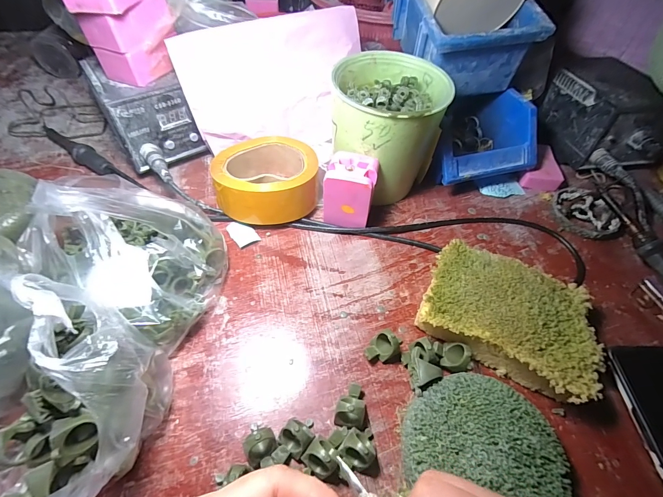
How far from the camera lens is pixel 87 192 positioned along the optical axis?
0.228 meters

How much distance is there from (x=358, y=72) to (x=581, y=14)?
39.0cm

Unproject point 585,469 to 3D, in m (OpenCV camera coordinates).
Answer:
(0.180, 0.157, 0.237)

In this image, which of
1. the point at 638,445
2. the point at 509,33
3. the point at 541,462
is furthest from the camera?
the point at 509,33

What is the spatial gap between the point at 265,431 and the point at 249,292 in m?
0.123

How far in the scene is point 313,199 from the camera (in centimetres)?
36.1

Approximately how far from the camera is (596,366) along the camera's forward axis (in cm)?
25.4

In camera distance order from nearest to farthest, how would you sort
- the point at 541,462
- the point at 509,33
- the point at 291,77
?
the point at 541,462 → the point at 509,33 → the point at 291,77

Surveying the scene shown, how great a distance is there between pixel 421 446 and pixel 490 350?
91 millimetres

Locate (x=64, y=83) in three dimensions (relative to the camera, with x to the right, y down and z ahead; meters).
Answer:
(-0.399, -0.247, 0.502)

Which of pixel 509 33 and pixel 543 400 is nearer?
pixel 543 400

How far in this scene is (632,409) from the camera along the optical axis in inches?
10.18

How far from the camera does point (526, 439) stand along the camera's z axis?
226mm

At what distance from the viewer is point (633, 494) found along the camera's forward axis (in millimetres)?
230

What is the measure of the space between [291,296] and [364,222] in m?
0.106

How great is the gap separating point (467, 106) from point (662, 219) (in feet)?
0.851

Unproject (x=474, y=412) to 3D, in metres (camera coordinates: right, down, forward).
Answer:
(0.100, 0.115, 0.235)

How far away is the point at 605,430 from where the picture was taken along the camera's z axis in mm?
252

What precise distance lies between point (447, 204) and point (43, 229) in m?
0.371

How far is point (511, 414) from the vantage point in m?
0.236

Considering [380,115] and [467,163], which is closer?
[380,115]

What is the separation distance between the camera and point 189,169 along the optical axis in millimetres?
403

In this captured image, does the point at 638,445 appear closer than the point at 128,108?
Yes
